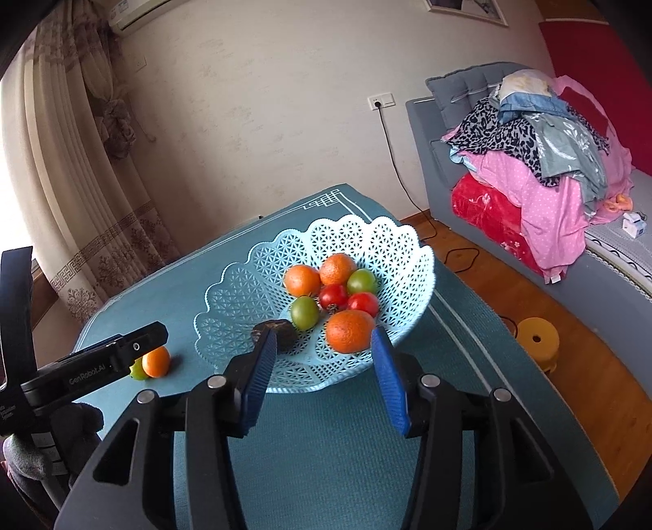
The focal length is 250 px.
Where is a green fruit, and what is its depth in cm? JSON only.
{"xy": [304, 312], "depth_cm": 22.3}
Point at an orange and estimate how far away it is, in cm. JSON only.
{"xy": [349, 328], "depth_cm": 17.9}
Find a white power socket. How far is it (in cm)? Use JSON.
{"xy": [386, 100], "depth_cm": 130.1}
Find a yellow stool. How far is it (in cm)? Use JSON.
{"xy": [530, 335], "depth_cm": 65.4}
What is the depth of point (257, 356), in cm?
9.6
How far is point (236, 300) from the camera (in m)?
0.258
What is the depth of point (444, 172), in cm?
135.2
